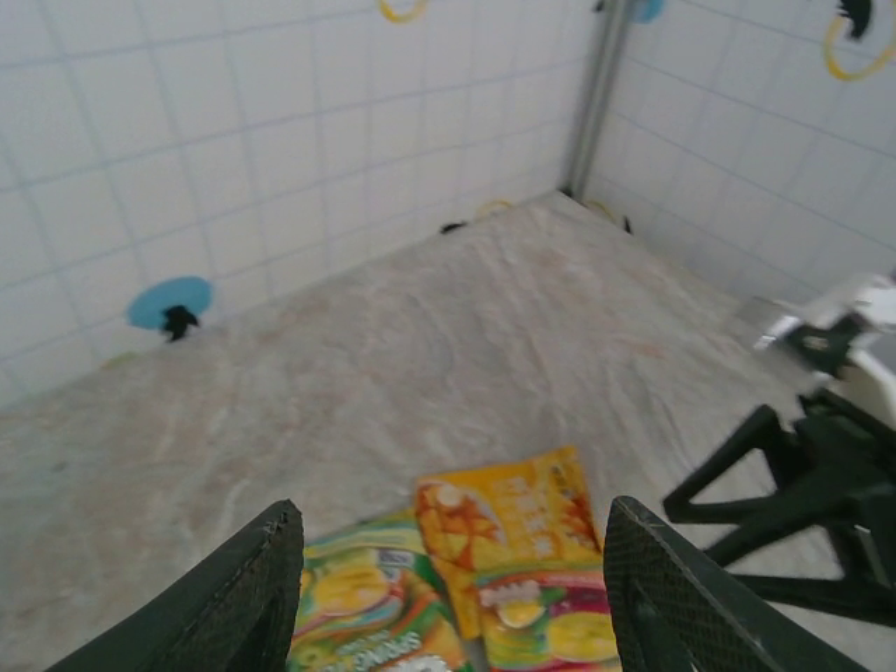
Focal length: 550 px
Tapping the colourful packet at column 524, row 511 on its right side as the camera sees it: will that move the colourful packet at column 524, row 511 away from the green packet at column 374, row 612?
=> no
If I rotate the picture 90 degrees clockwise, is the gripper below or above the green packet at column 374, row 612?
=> below
